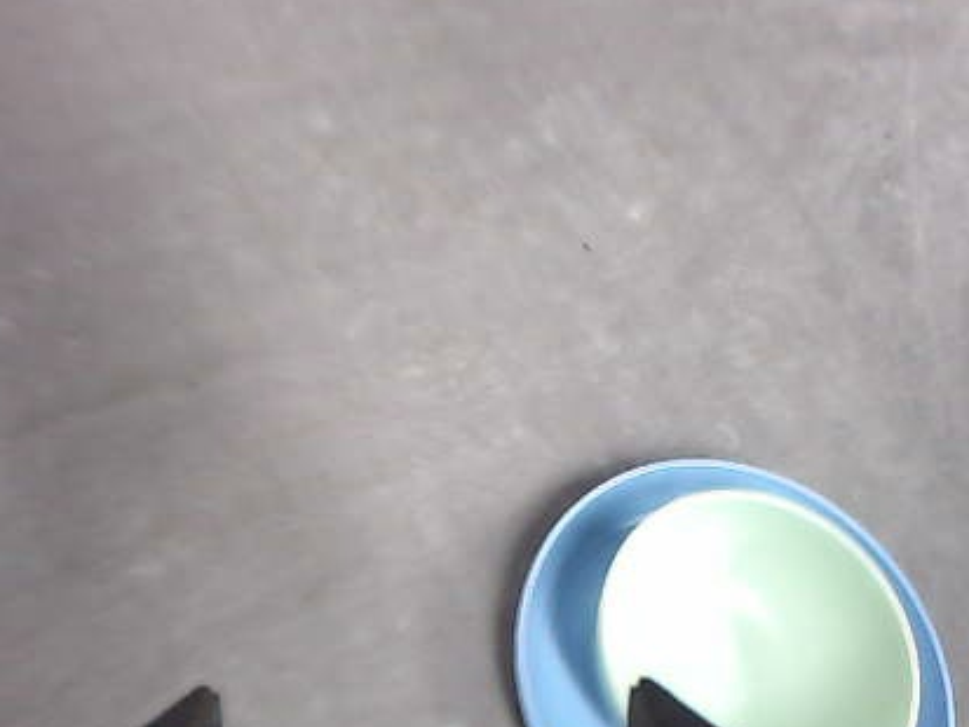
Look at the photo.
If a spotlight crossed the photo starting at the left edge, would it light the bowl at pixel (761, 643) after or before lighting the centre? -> After
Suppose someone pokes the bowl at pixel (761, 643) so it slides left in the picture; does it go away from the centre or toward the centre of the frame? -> Toward the centre
